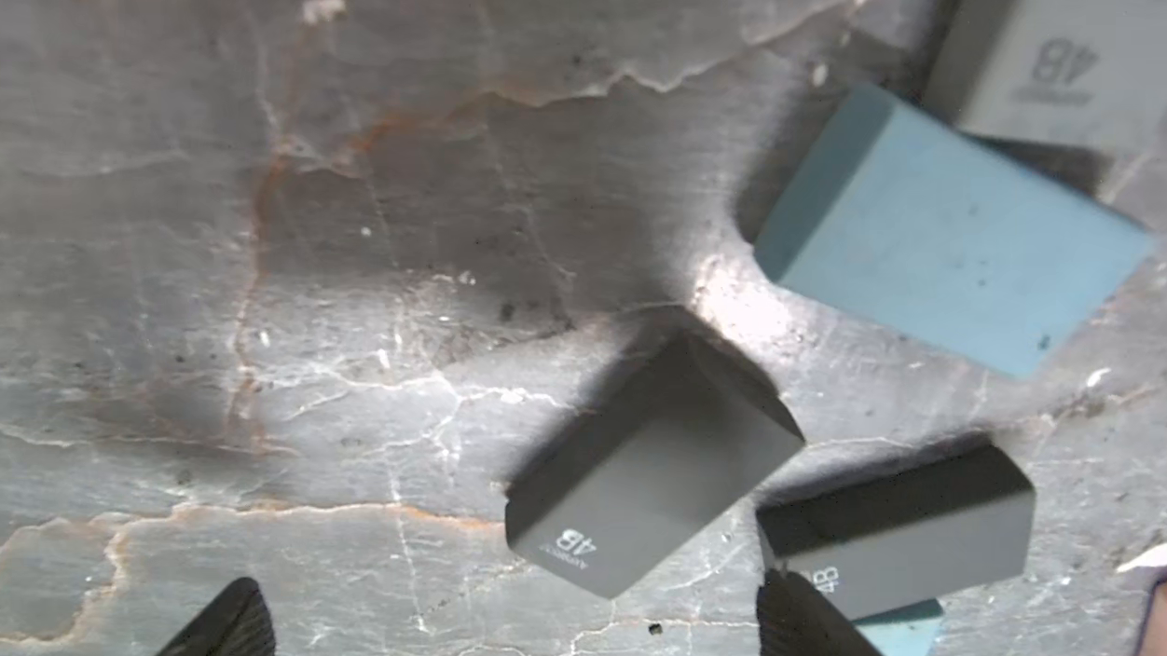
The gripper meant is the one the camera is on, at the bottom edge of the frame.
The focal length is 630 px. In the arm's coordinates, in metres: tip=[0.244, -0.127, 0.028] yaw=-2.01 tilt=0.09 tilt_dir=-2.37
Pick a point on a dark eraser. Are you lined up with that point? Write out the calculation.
Dark eraser: at (651, 478)
Spot straight below the gripper: (512, 560)
Error right in the image ≈ 0.022 m
Error up in the image ≈ 0.017 m
Image right, in the arm's axes = (cos(yaw), sin(yaw)) = (cos(-2.01), sin(-2.01)) = (-0.425, -0.905)
Image up, in the arm's axes = (-sin(yaw), cos(yaw)) = (0.905, -0.425)
Move = error right × image right + error up × image up = 0.022 × (-0.425, -0.905) + 0.017 × (0.905, -0.425) = (0.006, -0.027) m
Target = tip + move = (0.244, -0.127) + (0.006, -0.027) = (0.250, -0.154) m
Distance to move = √(0.006² + (-0.027)²) = 0.028 m
Lined up (within 0.02 m)? 0.028 ≥ 0.02, so no
